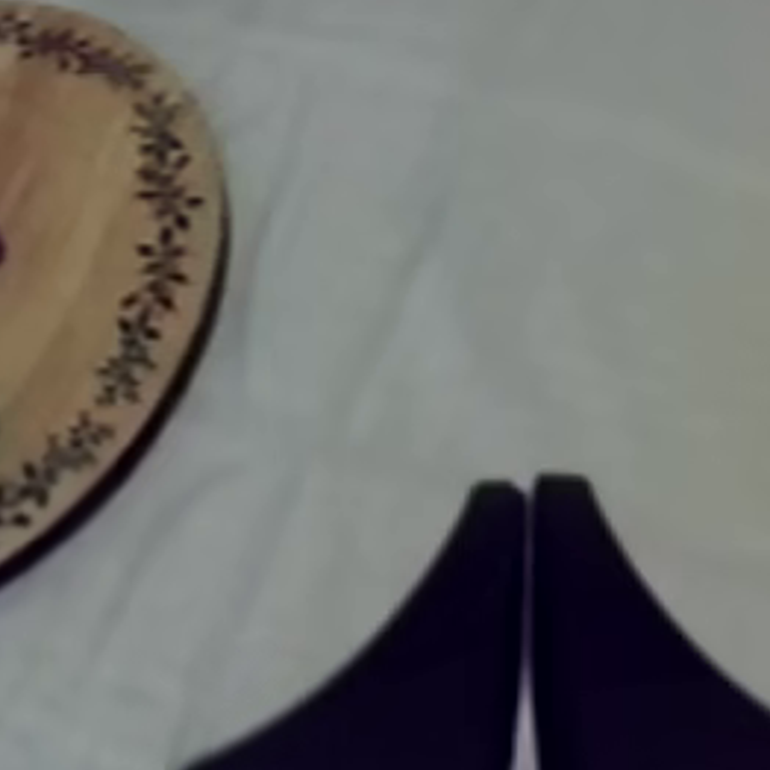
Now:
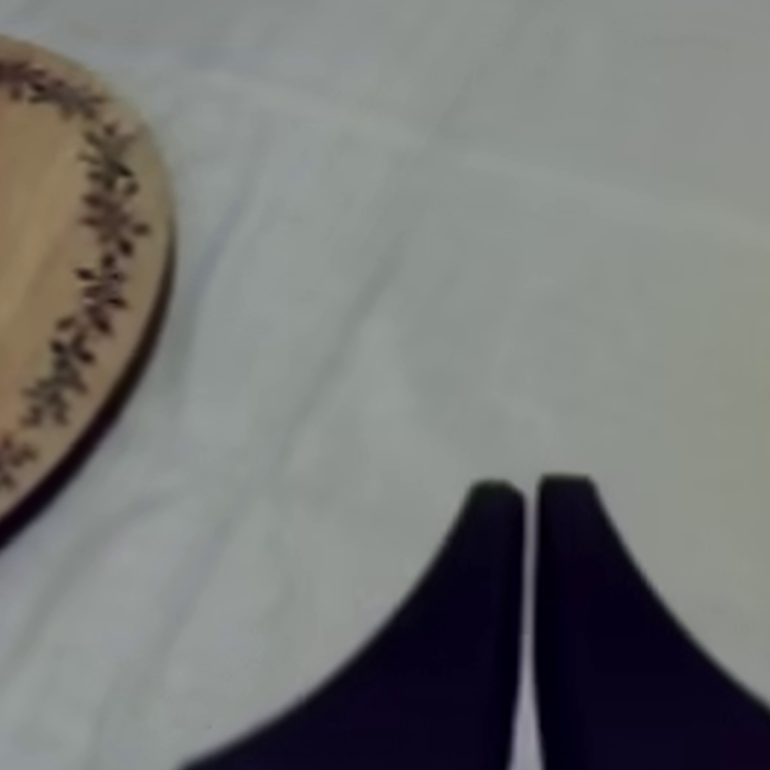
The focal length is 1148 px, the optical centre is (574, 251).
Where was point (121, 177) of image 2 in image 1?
[173, 150]
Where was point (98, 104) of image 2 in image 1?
[143, 74]
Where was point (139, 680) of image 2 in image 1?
[219, 639]
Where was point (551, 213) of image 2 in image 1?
[586, 167]
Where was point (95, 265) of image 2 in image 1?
[154, 241]
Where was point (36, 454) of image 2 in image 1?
[113, 431]
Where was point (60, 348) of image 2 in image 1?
[127, 326]
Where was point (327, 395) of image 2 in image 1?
[380, 359]
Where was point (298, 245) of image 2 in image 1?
[347, 208]
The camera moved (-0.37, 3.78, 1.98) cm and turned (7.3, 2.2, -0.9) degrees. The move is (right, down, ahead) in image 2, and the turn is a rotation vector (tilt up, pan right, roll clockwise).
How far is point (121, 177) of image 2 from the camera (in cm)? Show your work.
Match in image 1: (173, 150)
Lens distortion: too large to triangulate
Estimated depth: about 38.6 cm
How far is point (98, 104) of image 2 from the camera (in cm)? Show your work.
Match in image 1: (143, 74)
Lens distortion: too large to triangulate
Estimated depth: about 41.6 cm
